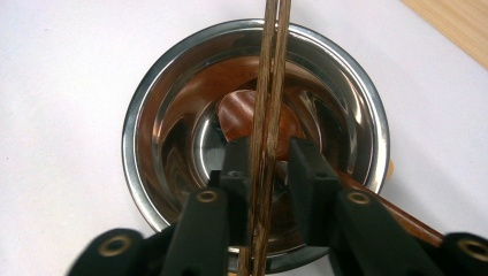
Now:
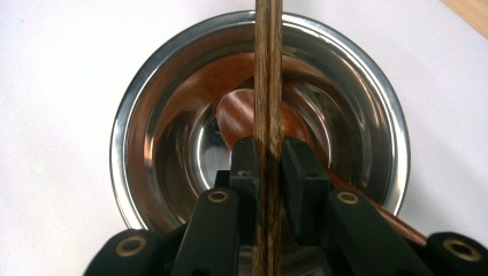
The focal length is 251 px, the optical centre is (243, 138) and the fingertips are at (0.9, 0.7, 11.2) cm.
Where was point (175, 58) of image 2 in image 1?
[182, 59]
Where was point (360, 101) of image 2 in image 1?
[350, 105]
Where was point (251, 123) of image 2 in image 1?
[250, 121]
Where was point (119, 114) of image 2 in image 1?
[130, 107]
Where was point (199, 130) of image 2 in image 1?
[202, 126]
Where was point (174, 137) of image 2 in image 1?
[178, 132]
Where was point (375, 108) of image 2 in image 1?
[363, 112]
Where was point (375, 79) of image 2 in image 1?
[364, 87]
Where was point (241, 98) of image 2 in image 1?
[241, 98]
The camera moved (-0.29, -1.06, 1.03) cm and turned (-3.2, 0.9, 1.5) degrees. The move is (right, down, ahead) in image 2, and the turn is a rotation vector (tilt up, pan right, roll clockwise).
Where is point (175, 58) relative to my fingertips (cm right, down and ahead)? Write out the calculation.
Match in image 1: (182, 59)
Lens distortion: small
Without the rotation = (182, 59) rotated by (3.2, -0.9, -1.5) degrees = (174, 45)
Disparity in y = 45 - 58 = -13 px
Pixels from centre = 45 - 138 = -93 px
Depth = (focal length · move down - pixels from centre · move ahead) / disparity = (251 · (-1.06) - (-93) · 1.03) / (-13) = (-266.06 - (-95.79)) / (-13) = -170.27 / (-13) = 13.1 cm
Right of the camera = (x - centre x) · depth / focal length = (175 - 243) · 13.1 / 251 = -3.5 cm
Down from the camera = (y - centre y) · depth / focal length = (58 - 138) · 13.1 / 251 = -4.2 cm
Offset = (right, down, depth) - fingertips = (-3.5, -4.2, 13.1) - (0.9, 0.7, 11.2) = (-4.4, -4.9, 1.9) cm
If I closed now, would that point be between the fingertips? no
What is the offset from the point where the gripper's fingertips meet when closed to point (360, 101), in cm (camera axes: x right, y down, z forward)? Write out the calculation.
Match in image 1: (350, 105)
Lens distortion: small
Without the rotation = (350, 105) rotated by (3.2, -0.9, -1.5) degrees = (345, 88)
Disparity in x = 345 - 360 = -15 px
Pixels from centre = 345 - 243 = 102 px
Depth = (focal length · move right - pixels from centre · move ahead) / disparity = (251 · (-0.29) - 102 · 1.03) / (-15) = (-72.79 - 105.06) / (-15) = -177.85 / (-15) = 11.9 cm
Right of the camera = (x - centre x) · depth / focal length = (360 - 243) · 11.9 / 251 = 5.5 cm
Down from the camera = (y - centre y) · depth / focal length = (101 - 138) · 11.9 / 251 = -1.8 cm
Offset = (right, down, depth) - fingertips = (5.5, -1.8, 11.9) - (0.9, 0.7, 11.2) = (4.6, -2.5, 0.7) cm
If I closed now, would that point be between the fingertips? no
